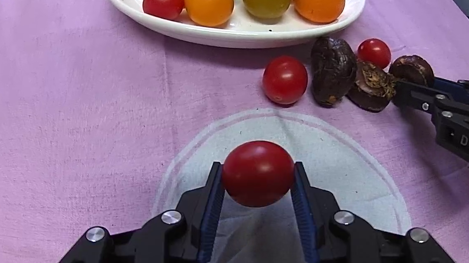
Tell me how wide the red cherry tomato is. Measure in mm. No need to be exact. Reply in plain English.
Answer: To grasp the red cherry tomato, the gripper must open about 32 millimetres.
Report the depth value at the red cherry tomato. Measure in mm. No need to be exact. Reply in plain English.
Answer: From where the picture was taken, the red cherry tomato is about 103 millimetres away.
